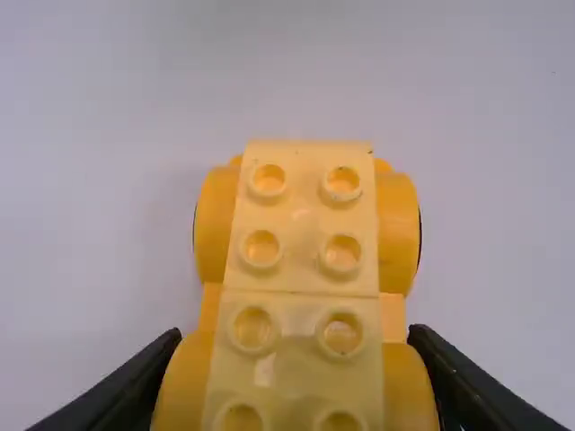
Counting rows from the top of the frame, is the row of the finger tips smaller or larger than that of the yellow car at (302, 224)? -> larger
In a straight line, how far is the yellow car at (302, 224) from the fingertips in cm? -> 3.8cm
